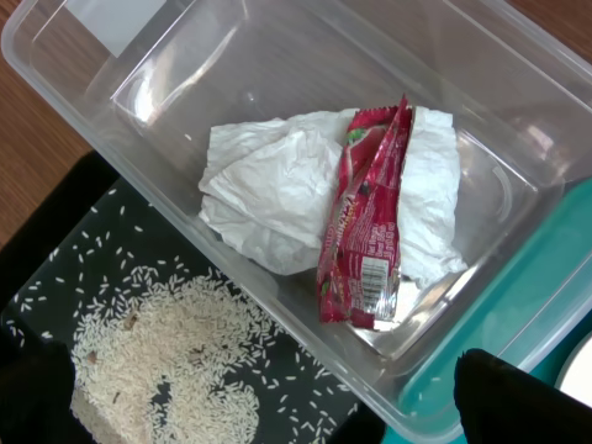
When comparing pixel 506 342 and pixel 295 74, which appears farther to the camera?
pixel 295 74

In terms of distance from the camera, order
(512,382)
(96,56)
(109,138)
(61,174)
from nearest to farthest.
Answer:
1. (512,382)
2. (109,138)
3. (96,56)
4. (61,174)

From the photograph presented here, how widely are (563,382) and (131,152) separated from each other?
327 mm

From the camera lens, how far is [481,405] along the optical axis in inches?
3.46

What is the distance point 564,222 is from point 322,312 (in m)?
0.18

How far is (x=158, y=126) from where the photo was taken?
30.2cm

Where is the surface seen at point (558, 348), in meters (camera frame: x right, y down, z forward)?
(0.174, 0.084, 0.278)

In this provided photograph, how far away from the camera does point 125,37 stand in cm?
28.0

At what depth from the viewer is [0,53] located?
32.1cm

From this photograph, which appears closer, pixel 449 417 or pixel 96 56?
pixel 449 417

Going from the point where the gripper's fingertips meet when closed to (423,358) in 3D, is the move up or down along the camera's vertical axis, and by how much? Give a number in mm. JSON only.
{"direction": "down", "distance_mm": 58}

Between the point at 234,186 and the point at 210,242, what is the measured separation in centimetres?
3.8

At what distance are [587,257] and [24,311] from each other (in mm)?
372

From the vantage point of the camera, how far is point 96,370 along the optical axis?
29.2cm

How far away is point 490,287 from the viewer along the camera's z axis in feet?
0.91

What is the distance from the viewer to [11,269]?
0.915 ft

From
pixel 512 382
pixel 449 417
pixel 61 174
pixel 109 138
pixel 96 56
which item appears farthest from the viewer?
pixel 61 174

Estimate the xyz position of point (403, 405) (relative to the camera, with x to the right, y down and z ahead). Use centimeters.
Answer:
(7.2, 12.3, 27.2)

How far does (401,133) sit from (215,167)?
0.11 meters

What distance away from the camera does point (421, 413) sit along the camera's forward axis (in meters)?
0.28

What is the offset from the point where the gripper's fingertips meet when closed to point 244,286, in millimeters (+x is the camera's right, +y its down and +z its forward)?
(-18, -2, 103)

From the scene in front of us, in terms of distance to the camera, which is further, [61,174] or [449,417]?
[61,174]

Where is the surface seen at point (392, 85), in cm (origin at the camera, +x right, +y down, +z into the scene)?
(7.0, -10.0, 30.0)

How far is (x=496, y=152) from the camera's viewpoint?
289 mm

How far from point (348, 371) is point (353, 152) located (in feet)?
0.41

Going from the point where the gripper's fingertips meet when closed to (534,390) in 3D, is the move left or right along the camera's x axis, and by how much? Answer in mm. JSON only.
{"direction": "right", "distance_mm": 51}

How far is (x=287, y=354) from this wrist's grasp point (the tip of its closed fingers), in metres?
0.20
